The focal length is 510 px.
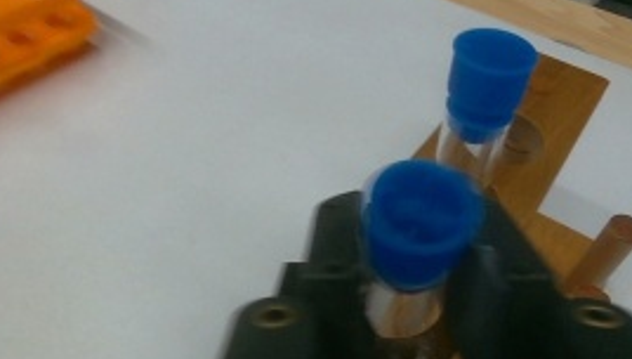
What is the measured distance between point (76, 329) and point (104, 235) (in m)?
0.04

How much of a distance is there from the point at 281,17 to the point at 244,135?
11.0 centimetres

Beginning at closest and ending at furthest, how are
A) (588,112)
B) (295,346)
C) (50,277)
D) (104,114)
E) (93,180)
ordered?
(295,346) → (588,112) → (50,277) → (93,180) → (104,114)

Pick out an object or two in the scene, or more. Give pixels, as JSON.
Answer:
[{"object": "clear blue-capped test tube", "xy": [420, 230]}]

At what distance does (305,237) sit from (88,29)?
18.4 centimetres

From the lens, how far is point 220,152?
0.850 feet

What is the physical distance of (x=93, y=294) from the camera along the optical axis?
0.681 ft

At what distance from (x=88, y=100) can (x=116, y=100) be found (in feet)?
0.05

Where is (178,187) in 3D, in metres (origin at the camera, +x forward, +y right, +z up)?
(0.245, -0.064, -0.004)

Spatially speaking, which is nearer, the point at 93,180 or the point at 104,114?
the point at 93,180

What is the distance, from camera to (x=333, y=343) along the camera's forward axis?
7.8 cm

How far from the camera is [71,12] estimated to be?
11.61 inches

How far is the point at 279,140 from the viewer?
264mm

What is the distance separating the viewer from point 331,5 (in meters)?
0.35

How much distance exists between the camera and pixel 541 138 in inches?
5.51

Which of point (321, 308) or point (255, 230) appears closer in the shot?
point (321, 308)

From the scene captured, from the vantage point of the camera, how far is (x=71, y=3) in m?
0.29

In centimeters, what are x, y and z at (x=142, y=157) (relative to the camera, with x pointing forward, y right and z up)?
(25.8, -8.4, 1.1)
